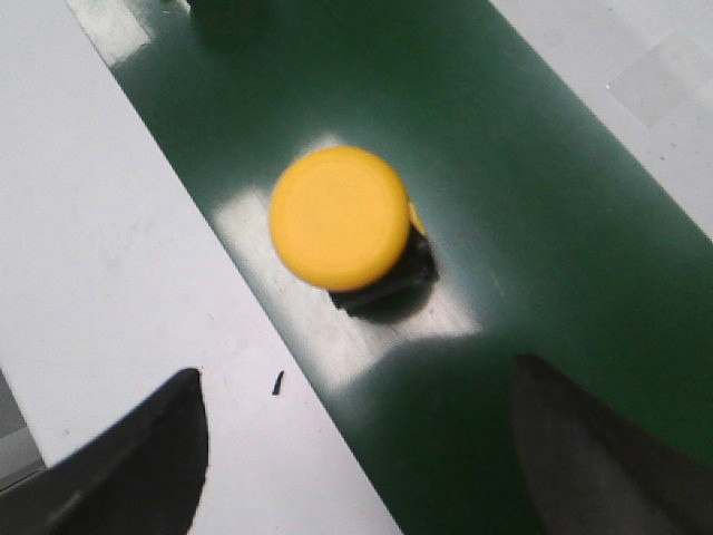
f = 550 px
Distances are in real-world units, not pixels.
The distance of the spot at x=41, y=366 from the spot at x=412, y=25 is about 26 cm.
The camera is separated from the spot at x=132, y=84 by 25 cm.
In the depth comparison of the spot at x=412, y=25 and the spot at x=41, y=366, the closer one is the spot at x=412, y=25.
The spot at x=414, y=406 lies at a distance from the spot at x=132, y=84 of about 18 cm.
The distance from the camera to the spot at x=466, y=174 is 21 cm.
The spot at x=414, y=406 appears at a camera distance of 20 cm.
